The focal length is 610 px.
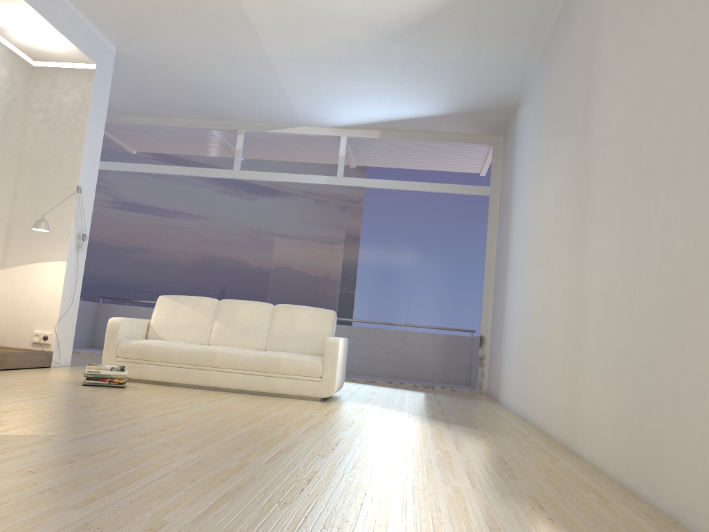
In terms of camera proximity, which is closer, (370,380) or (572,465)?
(572,465)

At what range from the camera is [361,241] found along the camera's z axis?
8.73 meters

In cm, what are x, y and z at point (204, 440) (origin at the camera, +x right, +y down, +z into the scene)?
(-74, 87, 305)

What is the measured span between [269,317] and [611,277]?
3648 millimetres

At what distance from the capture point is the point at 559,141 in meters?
4.94

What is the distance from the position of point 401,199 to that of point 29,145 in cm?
470

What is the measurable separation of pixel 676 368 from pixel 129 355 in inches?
181

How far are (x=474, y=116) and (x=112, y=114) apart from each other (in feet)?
17.6

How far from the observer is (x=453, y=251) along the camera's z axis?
859 cm

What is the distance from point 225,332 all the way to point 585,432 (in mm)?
3646

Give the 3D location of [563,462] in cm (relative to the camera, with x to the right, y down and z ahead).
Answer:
(116, 109, 340)

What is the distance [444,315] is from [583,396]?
190 inches

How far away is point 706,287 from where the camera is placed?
222 centimetres

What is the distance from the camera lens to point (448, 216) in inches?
341

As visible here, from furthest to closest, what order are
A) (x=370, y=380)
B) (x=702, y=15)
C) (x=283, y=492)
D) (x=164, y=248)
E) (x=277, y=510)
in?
1. (x=164, y=248)
2. (x=370, y=380)
3. (x=702, y=15)
4. (x=283, y=492)
5. (x=277, y=510)

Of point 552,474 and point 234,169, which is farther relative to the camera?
point 234,169

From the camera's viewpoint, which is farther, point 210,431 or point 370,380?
point 370,380

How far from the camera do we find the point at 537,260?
5.44 meters

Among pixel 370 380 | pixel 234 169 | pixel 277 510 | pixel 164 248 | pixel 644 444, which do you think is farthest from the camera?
pixel 164 248

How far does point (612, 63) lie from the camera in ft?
11.9

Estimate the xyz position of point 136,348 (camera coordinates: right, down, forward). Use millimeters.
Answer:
(-1974, 750, 5566)

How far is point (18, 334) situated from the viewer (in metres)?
6.30

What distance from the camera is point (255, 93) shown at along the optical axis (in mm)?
7901
